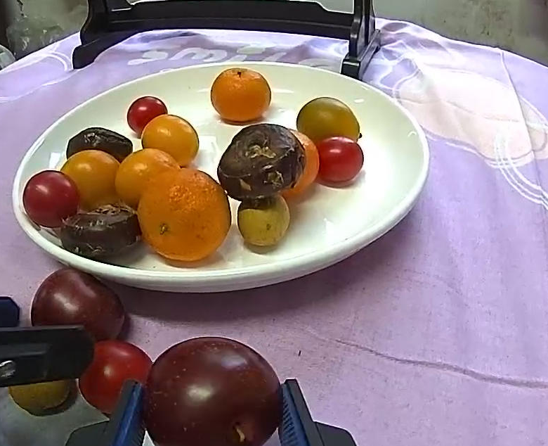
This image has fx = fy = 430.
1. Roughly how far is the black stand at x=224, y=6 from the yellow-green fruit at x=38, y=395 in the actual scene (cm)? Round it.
47cm.
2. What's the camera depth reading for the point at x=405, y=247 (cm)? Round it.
23cm.
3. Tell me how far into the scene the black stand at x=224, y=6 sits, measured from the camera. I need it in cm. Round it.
47cm.
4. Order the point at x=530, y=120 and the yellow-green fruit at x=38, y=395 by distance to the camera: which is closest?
The yellow-green fruit at x=38, y=395.
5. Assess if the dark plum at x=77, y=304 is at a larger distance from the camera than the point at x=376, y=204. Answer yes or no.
No.
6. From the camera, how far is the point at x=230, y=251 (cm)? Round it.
22cm.
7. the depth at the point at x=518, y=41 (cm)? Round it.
87cm.
